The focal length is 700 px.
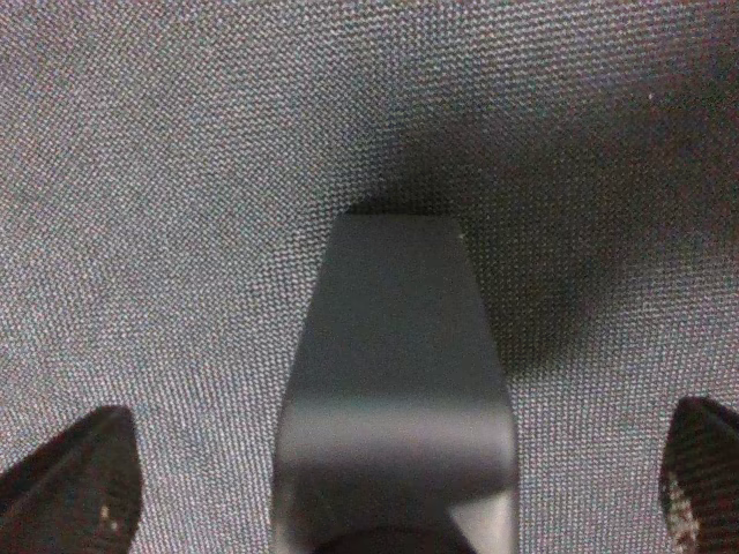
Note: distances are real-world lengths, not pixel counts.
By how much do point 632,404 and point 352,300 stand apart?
0.385ft

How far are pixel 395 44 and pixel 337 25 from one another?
1.5 cm

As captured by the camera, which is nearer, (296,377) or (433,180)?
(296,377)

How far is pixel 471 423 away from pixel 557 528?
14.8 cm

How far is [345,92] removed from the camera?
176 millimetres

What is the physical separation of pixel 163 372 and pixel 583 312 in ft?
0.40

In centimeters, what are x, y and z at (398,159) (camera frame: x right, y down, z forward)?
(0.6, -3.2, 18.2)

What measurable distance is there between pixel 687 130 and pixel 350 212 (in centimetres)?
8.7

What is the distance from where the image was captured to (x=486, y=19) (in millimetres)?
168

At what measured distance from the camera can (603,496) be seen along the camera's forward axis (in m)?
0.22

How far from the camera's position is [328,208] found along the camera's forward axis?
188 mm

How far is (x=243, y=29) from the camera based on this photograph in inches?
6.73

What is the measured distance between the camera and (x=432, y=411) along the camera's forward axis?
0.317 feet

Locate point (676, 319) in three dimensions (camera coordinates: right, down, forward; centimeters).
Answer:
(8.3, 1.0, 19.5)

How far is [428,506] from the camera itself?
3.70 inches

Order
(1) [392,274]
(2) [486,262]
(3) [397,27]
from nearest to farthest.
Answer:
1. (1) [392,274]
2. (3) [397,27]
3. (2) [486,262]

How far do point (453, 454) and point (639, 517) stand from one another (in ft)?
0.51

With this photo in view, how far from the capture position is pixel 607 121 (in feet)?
0.58

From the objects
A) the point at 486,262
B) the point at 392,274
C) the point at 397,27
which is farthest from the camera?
the point at 486,262

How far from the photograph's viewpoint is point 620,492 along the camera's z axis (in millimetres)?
218

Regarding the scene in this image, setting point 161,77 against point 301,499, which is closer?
point 301,499

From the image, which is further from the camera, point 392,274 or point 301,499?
point 392,274

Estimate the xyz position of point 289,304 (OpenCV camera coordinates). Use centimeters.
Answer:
(-2.5, 0.7, 20.0)
